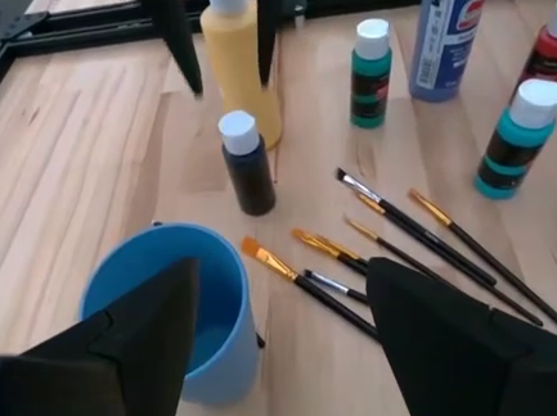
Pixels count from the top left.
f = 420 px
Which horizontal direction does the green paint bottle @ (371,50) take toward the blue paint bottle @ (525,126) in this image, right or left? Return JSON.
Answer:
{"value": "right"}
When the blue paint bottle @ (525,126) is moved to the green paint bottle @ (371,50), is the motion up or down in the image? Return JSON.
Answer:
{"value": "up"}
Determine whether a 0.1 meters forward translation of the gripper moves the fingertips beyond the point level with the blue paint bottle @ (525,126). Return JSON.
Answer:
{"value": false}
